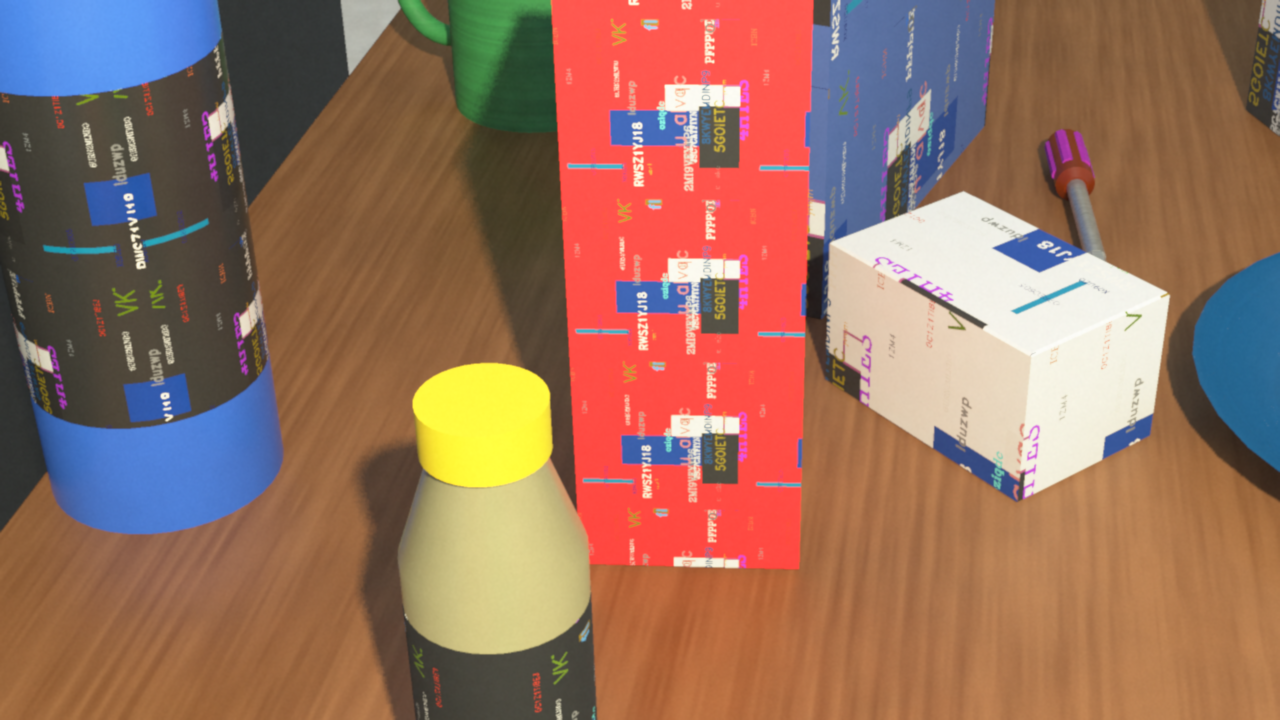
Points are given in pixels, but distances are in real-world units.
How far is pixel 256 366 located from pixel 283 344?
9.8 centimetres

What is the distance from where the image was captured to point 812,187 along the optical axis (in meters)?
0.678

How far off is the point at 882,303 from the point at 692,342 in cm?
11.2

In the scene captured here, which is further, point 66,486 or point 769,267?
point 66,486

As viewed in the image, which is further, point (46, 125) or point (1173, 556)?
point (1173, 556)

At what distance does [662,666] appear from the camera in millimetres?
541

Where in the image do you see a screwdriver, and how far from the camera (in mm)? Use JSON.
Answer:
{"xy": [1075, 184], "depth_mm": 769}

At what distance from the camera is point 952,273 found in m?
0.619

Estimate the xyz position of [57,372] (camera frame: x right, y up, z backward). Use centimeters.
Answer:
(-17.6, -0.4, -57.5)

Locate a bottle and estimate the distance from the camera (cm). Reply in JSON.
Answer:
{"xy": [494, 557], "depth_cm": 41.6}

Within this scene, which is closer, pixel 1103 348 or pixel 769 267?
pixel 769 267

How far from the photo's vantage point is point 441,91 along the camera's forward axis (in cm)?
89.5

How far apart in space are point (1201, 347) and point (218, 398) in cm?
32.3

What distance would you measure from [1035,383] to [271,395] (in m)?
0.244

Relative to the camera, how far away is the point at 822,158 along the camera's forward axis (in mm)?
670

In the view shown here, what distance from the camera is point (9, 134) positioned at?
0.533 metres

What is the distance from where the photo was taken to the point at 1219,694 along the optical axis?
1.723 ft

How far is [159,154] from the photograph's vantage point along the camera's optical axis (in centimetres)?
54.1

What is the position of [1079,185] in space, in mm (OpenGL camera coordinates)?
(178, 71, -767)
